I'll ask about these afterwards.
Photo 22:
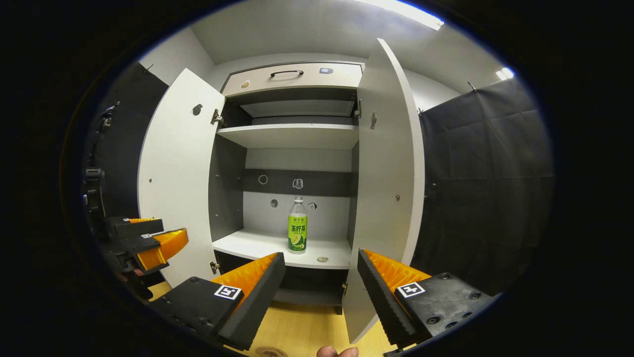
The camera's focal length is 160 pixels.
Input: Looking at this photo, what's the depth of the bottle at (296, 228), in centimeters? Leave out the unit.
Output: 47
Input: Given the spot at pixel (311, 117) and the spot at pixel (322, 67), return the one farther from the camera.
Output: spot at pixel (311, 117)
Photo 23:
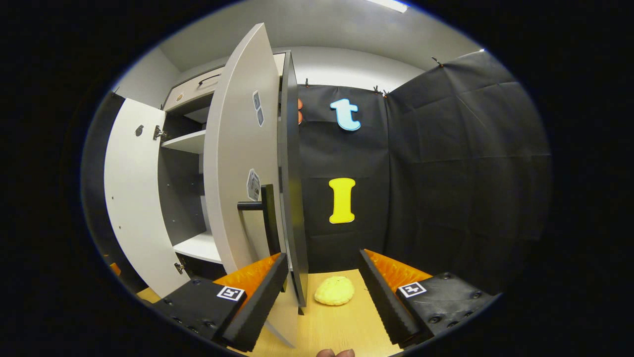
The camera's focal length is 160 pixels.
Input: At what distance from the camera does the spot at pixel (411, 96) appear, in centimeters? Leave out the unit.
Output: 73
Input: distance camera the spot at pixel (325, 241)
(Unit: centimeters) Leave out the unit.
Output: 93
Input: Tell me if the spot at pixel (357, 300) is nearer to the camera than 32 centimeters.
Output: No.
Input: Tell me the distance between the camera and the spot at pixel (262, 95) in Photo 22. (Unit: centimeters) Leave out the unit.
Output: 44
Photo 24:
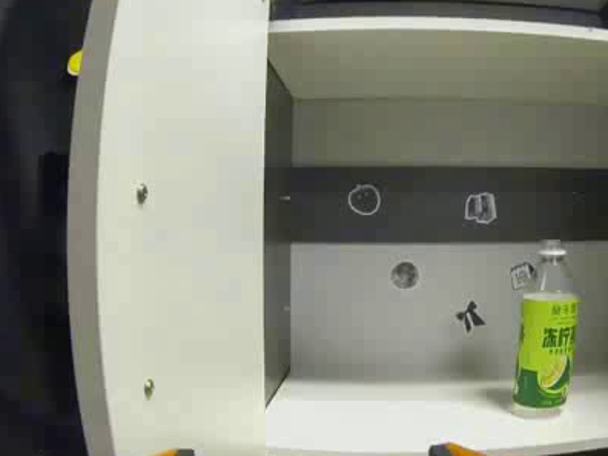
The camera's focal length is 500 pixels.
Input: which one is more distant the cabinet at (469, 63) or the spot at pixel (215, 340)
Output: cabinet at (469, 63)
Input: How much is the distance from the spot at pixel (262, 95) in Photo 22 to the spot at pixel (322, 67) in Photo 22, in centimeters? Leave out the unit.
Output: 23
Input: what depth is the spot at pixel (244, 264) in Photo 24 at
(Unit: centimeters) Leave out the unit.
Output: 37
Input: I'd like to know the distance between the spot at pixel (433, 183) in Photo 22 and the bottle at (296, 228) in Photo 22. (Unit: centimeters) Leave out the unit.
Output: 93
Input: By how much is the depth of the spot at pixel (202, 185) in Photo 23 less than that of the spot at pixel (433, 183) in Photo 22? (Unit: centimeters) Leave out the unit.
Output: 23
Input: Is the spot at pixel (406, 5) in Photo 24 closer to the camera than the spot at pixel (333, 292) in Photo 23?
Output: No.
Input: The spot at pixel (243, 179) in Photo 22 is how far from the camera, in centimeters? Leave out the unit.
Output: 69
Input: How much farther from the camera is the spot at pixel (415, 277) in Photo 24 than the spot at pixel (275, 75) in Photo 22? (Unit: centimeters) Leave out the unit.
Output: 27
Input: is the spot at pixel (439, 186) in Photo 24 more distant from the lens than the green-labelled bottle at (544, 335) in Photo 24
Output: Yes.
